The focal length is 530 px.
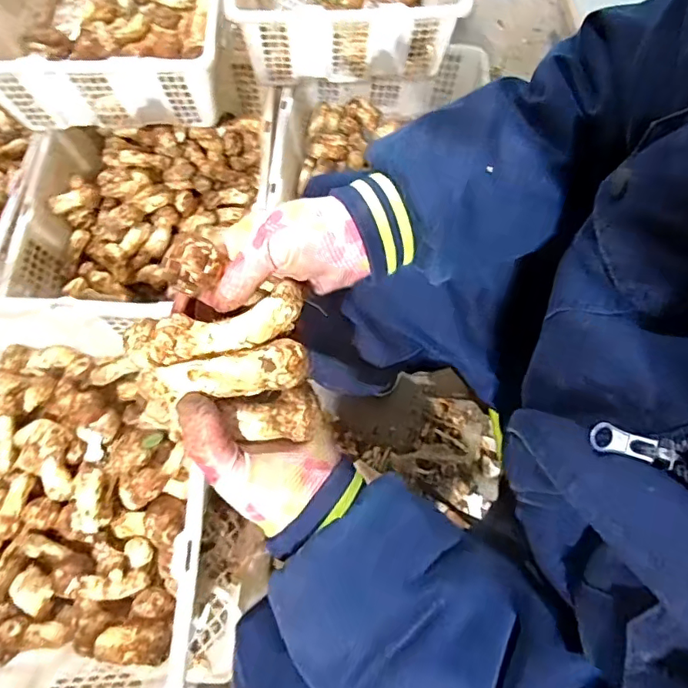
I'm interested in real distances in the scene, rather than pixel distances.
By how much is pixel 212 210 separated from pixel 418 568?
704 mm

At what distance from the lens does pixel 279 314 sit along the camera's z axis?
31.3 centimetres

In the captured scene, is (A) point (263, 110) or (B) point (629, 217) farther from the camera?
(A) point (263, 110)

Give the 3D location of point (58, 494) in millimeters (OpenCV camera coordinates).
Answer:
(-305, 156, 605)

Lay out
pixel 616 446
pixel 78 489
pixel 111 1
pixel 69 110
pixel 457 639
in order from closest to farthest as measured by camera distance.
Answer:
1. pixel 616 446
2. pixel 457 639
3. pixel 78 489
4. pixel 69 110
5. pixel 111 1

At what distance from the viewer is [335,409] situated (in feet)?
2.768

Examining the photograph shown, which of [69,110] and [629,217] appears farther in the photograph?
[69,110]

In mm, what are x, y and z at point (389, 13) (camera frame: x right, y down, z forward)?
(63, -458, 667)

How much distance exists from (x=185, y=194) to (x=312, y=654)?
0.711 meters

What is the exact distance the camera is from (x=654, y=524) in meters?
0.171

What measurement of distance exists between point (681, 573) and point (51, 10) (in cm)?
110.8

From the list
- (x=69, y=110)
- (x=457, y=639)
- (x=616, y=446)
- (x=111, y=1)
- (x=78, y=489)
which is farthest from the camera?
(x=111, y=1)

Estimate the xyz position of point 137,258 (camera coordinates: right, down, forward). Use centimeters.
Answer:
(-31.7, -13.5, 80.8)

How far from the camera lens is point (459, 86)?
2.977ft

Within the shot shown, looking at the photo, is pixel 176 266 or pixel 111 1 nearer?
pixel 176 266

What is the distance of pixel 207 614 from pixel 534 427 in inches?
21.44

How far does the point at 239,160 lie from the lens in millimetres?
903

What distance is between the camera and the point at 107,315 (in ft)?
1.872

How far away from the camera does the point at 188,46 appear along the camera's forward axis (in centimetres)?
73.2

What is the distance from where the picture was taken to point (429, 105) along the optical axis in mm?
955

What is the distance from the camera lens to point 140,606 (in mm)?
573

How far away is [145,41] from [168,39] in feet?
0.114

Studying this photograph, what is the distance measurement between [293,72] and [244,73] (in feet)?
0.439
